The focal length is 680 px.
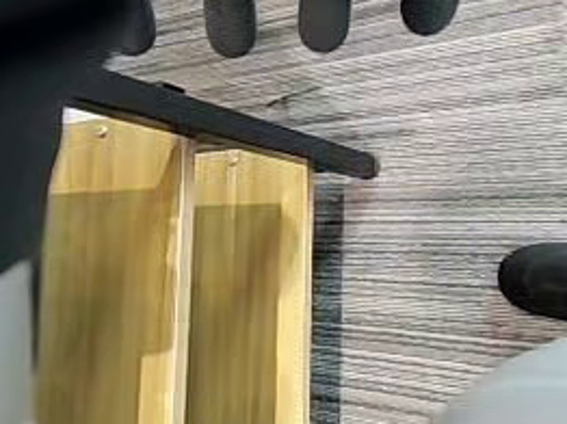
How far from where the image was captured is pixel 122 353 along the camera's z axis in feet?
1.530

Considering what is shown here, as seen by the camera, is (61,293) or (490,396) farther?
(61,293)

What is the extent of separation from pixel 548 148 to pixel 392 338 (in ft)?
0.722

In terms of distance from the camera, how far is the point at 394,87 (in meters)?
0.682

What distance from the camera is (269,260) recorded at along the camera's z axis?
62.5 cm

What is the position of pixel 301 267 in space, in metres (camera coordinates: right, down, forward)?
(0.016, 0.050, 0.627)

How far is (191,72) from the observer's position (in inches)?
31.38

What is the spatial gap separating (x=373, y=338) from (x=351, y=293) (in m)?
0.047

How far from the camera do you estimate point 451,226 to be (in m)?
0.650

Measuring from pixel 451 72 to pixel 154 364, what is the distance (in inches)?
15.48

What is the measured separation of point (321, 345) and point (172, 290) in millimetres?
286

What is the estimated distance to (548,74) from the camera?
2.030 ft

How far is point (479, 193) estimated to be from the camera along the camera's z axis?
2.098 ft

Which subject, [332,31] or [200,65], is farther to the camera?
[200,65]

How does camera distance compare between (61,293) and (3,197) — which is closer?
(3,197)

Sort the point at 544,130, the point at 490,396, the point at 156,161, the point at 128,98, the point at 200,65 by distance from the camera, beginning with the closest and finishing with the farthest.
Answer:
the point at 490,396, the point at 128,98, the point at 156,161, the point at 544,130, the point at 200,65

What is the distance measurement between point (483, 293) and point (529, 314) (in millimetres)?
39

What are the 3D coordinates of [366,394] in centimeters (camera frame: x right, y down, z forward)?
(7.8, 17.5, 67.6)

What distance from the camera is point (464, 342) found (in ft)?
2.092

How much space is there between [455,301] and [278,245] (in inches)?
6.57

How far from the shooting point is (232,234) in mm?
628

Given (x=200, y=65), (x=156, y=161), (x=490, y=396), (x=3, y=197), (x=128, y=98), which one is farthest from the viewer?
(x=200, y=65)

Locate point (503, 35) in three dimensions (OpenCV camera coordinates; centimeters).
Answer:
(19.6, -16.0, 63.7)
